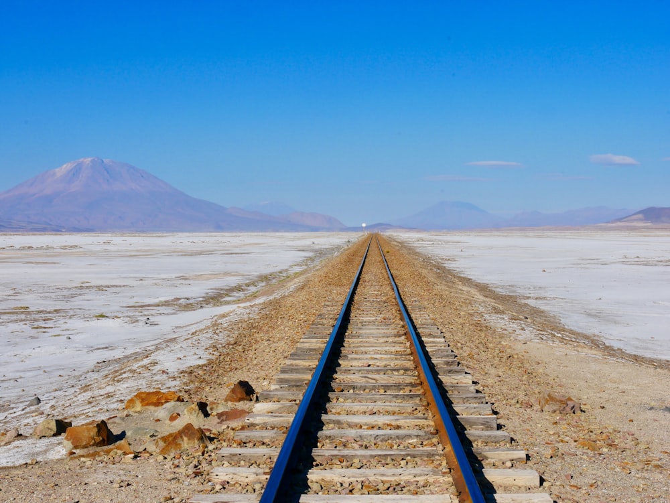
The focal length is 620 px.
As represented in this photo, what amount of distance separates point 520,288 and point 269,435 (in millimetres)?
19620

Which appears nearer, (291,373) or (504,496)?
(504,496)

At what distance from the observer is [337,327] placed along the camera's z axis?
10.8 meters

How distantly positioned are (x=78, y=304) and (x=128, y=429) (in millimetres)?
13900

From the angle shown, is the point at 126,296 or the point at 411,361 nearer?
the point at 411,361

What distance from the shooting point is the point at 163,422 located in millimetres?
6820

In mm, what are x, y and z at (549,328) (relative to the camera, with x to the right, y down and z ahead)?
(4843, 1738, 14008)

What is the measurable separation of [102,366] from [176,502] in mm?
7012

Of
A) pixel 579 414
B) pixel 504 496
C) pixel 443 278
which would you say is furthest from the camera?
pixel 443 278

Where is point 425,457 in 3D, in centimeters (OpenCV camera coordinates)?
(76, 173, 522)

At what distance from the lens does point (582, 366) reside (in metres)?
9.88

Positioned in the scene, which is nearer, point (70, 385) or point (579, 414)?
point (579, 414)

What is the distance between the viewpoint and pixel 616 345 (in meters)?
12.4

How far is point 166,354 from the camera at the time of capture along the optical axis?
36.4 ft

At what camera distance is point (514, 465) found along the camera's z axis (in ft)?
17.0

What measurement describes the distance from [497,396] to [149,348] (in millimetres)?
7564

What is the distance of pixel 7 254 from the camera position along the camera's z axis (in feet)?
173

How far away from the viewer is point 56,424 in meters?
6.68

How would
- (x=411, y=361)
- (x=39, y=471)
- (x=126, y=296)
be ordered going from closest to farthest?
(x=39, y=471)
(x=411, y=361)
(x=126, y=296)

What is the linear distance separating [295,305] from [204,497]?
39.1 feet

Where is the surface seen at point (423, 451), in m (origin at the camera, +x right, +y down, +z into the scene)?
(0.75, 1.70, 5.27)

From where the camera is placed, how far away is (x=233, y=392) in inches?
290

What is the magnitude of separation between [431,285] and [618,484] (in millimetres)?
15877
